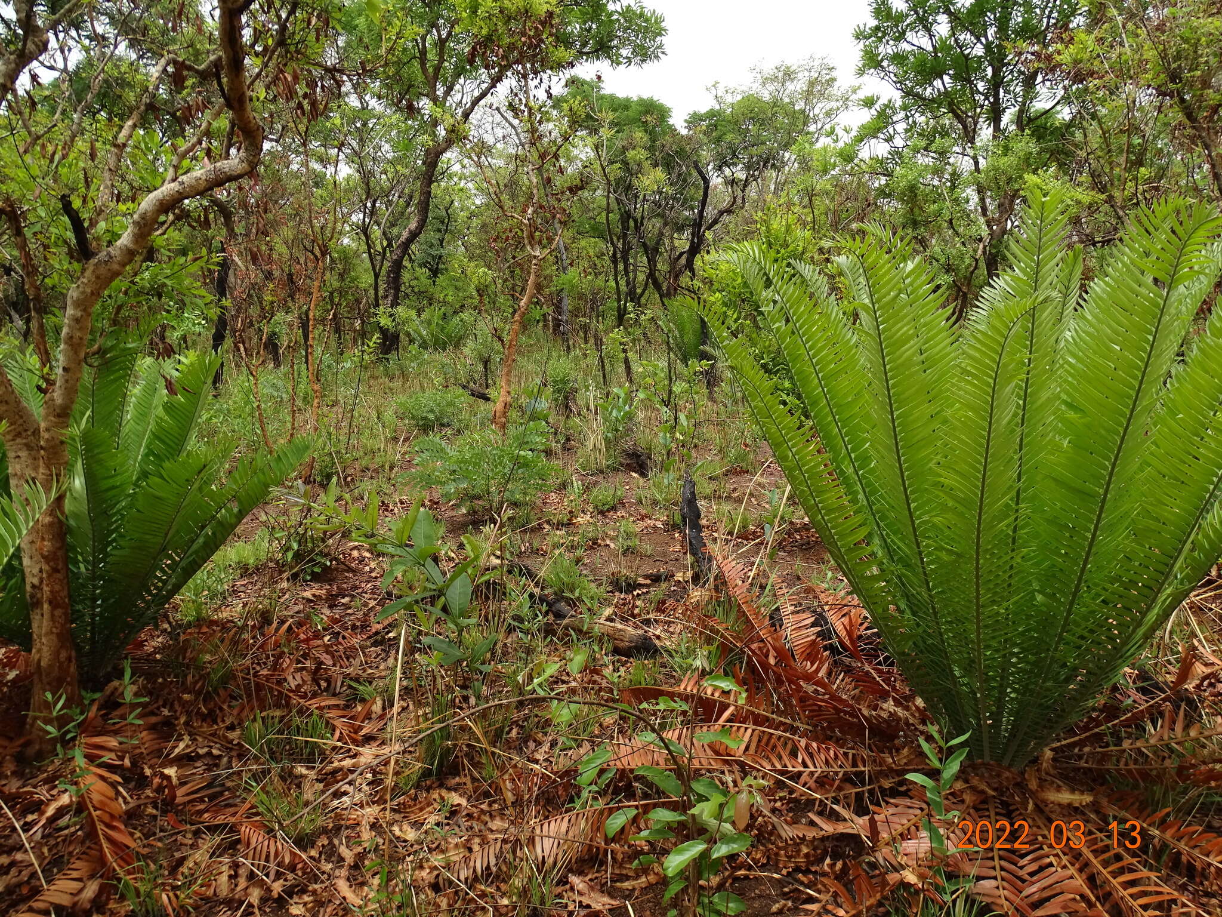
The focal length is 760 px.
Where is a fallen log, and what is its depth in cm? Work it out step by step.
Position in the image: (579, 621)
Opposite edges: (493, 564), (655, 654)
Apparent size = √((655 - 493)² + (654 - 564)²) = 185 px
Actual size ≈ 72.0 cm
Depth = focal length · actual size / apparent size = 760 · 72.0 / 185 = 295.8 cm
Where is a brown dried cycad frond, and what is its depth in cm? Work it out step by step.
Position in the image: (808, 660)
Opposite edges: (710, 550), (903, 729)
Apparent size = √((903 - 710)² + (729 - 550)²) = 263 px
Actual size ≈ 80.8 cm
Depth = focal length · actual size / apparent size = 760 · 80.8 / 263 = 233.5 cm
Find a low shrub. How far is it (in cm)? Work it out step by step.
Position in the image: (488, 468)
Opposite edges: (416, 472), (558, 468)
Apparent size = √((558 - 416)² + (472 - 468)²) = 142 px
Actual size ≈ 77.3 cm
Depth = focal length · actual size / apparent size = 760 · 77.3 / 142 = 413.7 cm
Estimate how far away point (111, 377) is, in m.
2.77
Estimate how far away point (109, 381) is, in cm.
277.0
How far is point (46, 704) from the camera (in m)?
2.24
